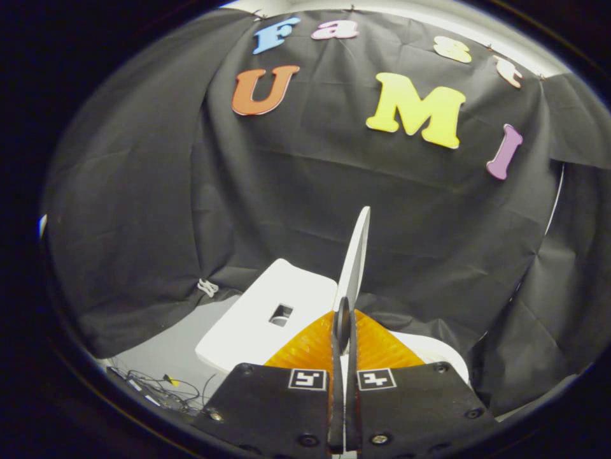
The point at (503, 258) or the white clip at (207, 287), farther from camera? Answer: The white clip at (207, 287).
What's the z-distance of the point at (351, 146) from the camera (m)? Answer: It's 0.798 metres away.
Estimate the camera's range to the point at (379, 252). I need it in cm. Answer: Around 97.8 centimetres.
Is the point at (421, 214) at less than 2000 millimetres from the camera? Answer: yes
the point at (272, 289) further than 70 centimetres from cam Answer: no
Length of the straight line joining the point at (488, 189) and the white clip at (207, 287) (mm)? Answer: About 1804 millimetres, straight-line.
